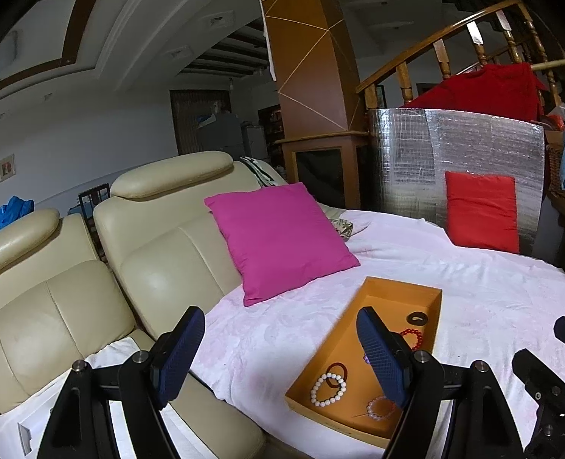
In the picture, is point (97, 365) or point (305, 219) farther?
point (305, 219)

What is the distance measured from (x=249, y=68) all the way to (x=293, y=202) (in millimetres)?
4505

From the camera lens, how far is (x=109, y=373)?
58 mm

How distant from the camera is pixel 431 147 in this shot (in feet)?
3.08

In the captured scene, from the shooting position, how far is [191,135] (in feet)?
13.24

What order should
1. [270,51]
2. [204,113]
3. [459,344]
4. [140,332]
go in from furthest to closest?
[204,113] > [270,51] > [140,332] > [459,344]

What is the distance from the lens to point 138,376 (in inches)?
2.27

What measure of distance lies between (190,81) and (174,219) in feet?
14.70

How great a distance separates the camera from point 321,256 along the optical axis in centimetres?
68.5

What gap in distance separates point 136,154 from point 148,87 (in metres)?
1.33

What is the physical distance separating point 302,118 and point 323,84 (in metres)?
0.21

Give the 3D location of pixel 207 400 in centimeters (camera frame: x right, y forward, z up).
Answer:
(-15.0, 35.5, -34.0)

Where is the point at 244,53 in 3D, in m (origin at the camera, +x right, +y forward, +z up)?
(-0.626, 3.111, 3.049)

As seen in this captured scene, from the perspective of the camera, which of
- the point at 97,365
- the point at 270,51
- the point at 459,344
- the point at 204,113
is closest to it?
the point at 459,344

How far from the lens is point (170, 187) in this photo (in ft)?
2.41

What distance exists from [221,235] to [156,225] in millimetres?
222

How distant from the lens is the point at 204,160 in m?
0.84

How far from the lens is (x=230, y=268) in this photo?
67.8 cm

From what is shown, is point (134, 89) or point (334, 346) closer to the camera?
point (334, 346)

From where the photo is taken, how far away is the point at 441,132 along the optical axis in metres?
0.87

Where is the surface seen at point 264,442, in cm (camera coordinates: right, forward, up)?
(-3.4, 30.9, -41.3)

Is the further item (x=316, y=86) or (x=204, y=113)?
(x=204, y=113)

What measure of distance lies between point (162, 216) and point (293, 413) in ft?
2.21
